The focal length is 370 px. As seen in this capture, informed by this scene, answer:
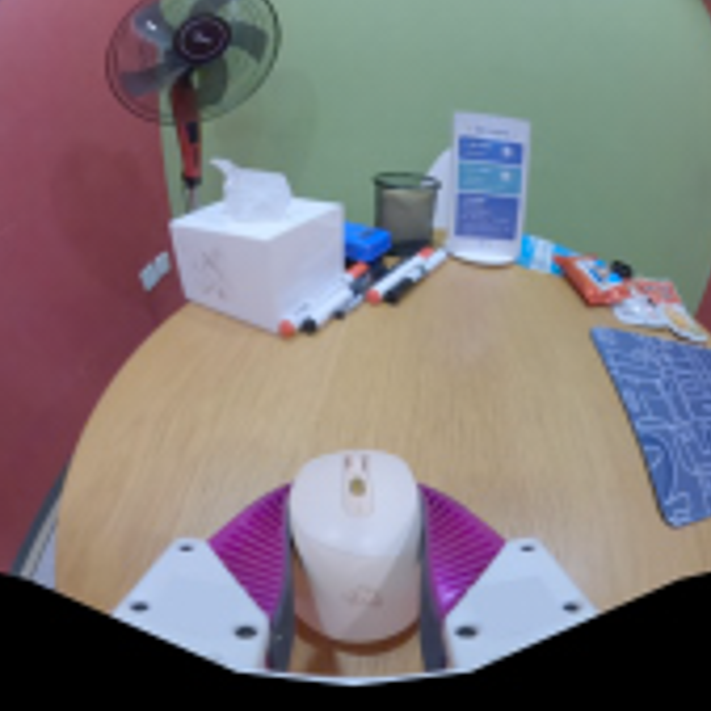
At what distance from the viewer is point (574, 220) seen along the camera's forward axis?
3.603ft

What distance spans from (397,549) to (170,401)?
0.225 meters

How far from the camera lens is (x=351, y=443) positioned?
24.0 centimetres

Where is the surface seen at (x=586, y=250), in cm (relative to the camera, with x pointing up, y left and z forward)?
(39.7, -87.8, 115.3)

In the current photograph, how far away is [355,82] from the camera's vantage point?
0.938 meters

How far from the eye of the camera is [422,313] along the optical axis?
1.205 ft

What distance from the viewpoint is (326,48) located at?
0.867 m

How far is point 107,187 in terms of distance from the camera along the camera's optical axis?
932 mm

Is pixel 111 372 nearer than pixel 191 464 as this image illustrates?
No

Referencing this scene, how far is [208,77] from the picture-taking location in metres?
0.648

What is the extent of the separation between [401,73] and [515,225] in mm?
860

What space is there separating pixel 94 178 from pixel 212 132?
0.469 meters

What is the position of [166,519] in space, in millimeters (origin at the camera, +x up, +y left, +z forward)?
(-101, 116, 187)

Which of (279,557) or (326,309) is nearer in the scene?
(279,557)

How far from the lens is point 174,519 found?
188 mm

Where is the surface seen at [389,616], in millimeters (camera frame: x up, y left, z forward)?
(-105, -14, 120)

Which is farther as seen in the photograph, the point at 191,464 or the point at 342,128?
the point at 342,128

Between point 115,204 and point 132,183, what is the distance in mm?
119

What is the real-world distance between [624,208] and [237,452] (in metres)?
1.461

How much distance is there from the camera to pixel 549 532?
0.595 feet

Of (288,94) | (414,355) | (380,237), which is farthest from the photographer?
(288,94)

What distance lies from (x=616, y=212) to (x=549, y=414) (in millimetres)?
1260

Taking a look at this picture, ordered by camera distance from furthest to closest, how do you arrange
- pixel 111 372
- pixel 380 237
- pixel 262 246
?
pixel 111 372 > pixel 380 237 > pixel 262 246
